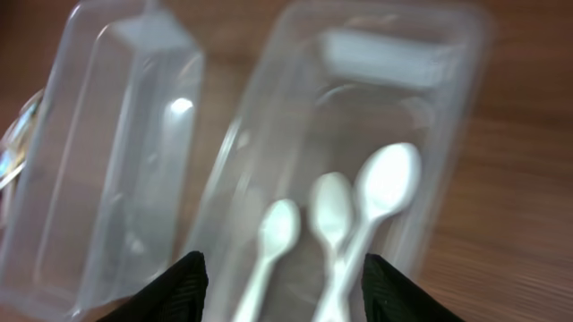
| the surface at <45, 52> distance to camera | 51.9 centimetres |
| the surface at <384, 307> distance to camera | 7.5 centimetres |
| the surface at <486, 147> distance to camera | 23.0 centimetres |
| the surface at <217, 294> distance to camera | 28.6 centimetres |
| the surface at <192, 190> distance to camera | 32.6 centimetres |
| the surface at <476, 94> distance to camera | 24.2 centimetres |
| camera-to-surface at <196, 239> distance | 31.0 centimetres |
